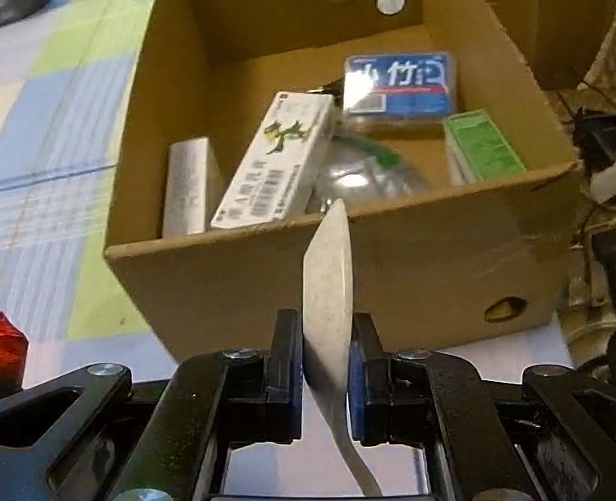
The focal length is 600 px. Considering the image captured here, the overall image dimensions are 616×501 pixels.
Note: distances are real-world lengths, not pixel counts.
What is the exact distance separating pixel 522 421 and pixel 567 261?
231mm

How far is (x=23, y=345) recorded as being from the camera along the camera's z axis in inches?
7.91

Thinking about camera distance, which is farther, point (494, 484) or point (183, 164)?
point (183, 164)

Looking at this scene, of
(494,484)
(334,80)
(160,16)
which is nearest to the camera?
(494,484)

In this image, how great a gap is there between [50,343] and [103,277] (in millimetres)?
64

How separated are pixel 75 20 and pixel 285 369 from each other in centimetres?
72.7

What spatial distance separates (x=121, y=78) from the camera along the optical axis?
589 millimetres

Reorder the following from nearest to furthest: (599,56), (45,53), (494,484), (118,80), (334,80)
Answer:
(494,484) → (334,80) → (118,80) → (45,53) → (599,56)

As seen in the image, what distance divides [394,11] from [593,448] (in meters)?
0.530

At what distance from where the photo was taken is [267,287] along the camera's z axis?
0.284 m

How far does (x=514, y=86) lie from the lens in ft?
1.015

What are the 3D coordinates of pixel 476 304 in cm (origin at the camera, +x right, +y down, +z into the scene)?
(8.7, 2.9, 31.3)

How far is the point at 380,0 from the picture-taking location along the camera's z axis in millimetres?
525

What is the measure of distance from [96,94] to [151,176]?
0.956 feet

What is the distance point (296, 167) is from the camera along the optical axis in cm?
35.7

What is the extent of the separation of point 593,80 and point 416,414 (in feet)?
3.228

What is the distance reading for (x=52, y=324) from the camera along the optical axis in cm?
41.2

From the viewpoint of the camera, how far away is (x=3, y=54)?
681 mm

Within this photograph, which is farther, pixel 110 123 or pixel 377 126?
pixel 110 123

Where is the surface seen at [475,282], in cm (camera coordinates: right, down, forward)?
(8.2, 1.6, 29.7)

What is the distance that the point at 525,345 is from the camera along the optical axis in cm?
33.7

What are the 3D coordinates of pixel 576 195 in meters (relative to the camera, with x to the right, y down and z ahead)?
(0.119, -0.022, 0.256)
